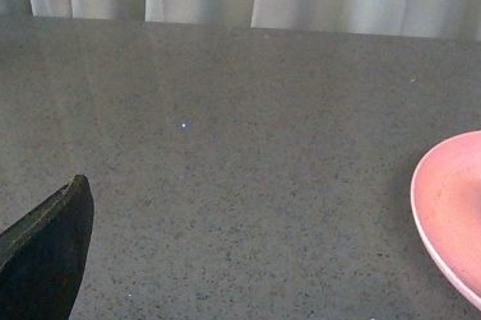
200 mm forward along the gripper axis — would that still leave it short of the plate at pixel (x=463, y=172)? Yes
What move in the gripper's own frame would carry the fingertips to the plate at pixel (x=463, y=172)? Shift 18.9 cm to the right, 22.4 cm down and 28.2 cm forward.
